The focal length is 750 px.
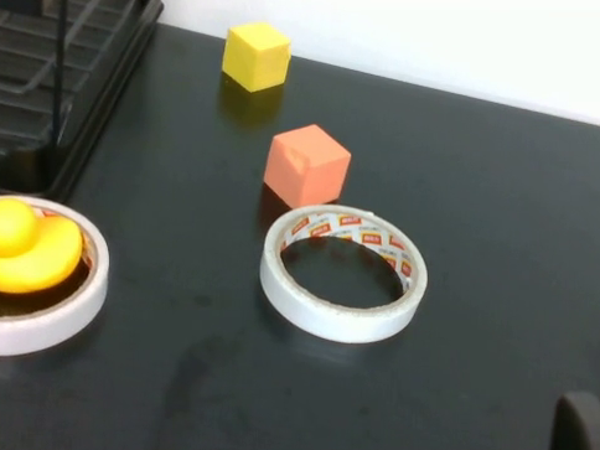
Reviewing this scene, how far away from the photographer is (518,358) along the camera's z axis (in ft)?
1.39

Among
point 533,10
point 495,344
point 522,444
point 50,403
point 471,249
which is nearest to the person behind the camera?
point 50,403

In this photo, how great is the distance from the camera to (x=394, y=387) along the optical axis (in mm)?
390

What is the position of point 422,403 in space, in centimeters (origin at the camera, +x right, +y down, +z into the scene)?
(6.3, 9.2, 38.5)

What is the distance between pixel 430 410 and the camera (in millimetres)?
383

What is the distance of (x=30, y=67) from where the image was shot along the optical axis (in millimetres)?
517

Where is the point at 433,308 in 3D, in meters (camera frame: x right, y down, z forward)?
(0.078, 0.049, 0.440)

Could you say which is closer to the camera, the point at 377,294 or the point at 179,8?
the point at 377,294

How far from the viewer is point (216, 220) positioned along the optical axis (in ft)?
1.50

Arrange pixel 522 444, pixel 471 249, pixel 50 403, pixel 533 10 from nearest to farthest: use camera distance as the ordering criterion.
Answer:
pixel 50 403
pixel 522 444
pixel 471 249
pixel 533 10

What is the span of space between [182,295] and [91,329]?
5.2 cm

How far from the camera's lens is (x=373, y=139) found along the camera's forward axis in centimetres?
56.2

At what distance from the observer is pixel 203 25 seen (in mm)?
659

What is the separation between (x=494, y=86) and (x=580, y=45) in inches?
2.99

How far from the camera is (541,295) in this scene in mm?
471

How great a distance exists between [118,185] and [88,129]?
4.5 cm

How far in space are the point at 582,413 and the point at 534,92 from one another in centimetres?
59.9

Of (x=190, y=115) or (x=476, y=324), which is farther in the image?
(x=190, y=115)

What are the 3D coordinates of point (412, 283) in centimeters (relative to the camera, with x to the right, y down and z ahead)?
(6.4, 3.3, 43.0)

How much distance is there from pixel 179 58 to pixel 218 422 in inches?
12.91

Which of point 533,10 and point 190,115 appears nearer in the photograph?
point 190,115

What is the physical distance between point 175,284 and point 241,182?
0.10m

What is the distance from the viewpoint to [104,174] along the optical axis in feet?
1.53
